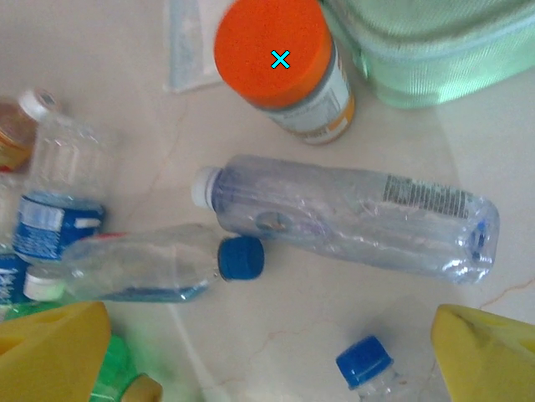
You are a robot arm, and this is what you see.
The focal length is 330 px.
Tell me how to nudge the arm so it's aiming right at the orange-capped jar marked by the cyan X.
right by 0.4 centimeters / up by 6.4 centimeters
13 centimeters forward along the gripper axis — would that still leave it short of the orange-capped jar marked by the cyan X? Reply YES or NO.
NO
